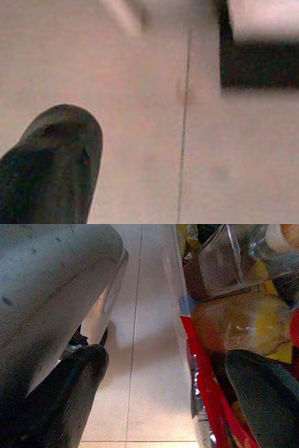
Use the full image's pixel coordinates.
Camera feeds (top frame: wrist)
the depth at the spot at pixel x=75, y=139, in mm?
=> 88
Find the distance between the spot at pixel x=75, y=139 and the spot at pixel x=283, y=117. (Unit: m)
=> 0.493
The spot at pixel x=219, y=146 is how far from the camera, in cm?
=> 56.2
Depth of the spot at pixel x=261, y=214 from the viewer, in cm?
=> 52.8
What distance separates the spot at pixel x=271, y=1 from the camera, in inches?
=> 19.2
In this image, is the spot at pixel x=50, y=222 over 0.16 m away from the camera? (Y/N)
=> N.
